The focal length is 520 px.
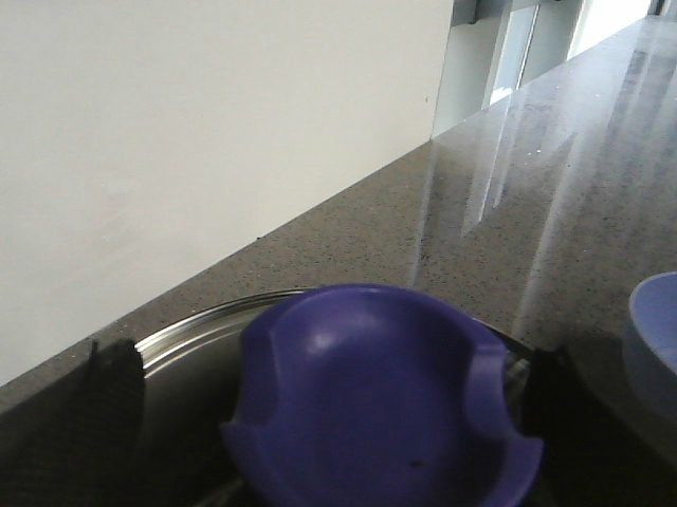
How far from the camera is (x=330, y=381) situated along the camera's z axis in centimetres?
11.3

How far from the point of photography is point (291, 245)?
486 millimetres

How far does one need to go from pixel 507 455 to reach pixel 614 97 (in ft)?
3.395

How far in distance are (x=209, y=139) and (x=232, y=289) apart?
12.0 centimetres

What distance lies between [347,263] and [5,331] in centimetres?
25.9

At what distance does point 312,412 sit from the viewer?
105 mm

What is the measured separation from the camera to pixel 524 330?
0.409m

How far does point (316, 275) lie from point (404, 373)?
1.106ft

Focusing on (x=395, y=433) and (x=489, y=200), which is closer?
(x=395, y=433)

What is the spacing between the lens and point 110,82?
31.8 cm

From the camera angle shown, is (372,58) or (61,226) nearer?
(61,226)

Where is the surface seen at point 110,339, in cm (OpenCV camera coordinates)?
(-15.9, 7.5, 36.6)

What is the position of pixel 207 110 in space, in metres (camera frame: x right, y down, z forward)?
(-0.097, -0.090, 0.385)

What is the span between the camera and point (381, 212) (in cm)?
55.0

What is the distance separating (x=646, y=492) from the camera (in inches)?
2.85

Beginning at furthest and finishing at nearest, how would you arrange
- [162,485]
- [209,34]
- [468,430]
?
[209,34] → [162,485] → [468,430]

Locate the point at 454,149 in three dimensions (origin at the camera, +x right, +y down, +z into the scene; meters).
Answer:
(0.157, -0.113, 0.710)

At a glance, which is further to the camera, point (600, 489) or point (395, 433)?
point (395, 433)

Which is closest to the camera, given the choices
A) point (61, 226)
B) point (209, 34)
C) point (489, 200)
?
point (61, 226)

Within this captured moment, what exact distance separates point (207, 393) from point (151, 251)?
0.236 meters

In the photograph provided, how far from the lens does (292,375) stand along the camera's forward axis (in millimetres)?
109

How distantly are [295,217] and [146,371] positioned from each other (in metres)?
0.362

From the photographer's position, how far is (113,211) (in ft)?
1.141
